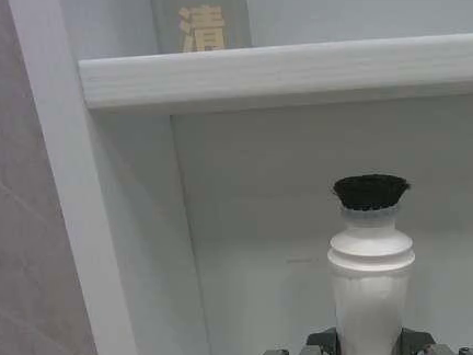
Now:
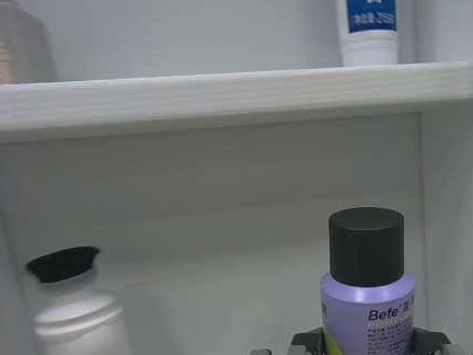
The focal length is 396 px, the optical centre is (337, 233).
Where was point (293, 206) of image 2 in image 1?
[465, 182]
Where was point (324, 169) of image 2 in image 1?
out of view
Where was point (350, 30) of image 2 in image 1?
out of view
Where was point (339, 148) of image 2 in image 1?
out of view
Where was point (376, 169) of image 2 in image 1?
out of view
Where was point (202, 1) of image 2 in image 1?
out of view
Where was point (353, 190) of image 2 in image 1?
out of view
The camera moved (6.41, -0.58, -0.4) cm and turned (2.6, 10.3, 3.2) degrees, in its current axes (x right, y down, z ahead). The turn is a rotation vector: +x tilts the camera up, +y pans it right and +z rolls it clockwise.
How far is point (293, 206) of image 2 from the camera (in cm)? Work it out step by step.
Same point in image 1: (465, 182)
Lens distortion: small
With the camera's turn undone = (465, 182) rotated by (-2.6, -10.3, -3.2) degrees = (387, 197)
Parallax in x = 387 - 293 = 94 px
Pixels from centre = 387 - 337 = 50 px
Depth = (focal length * move right - pixels from centre * move ahead) / parallax = (396 * 6.41 - 50 * (-0.4)) / 94 = (2538.36 - (-20)) / 94 = 2558.36 / 94 = 27.2 cm
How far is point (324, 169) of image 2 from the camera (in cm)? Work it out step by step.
Same point in image 1: out of view, so can't triangulate
Depth by eye ~ 27.3 cm
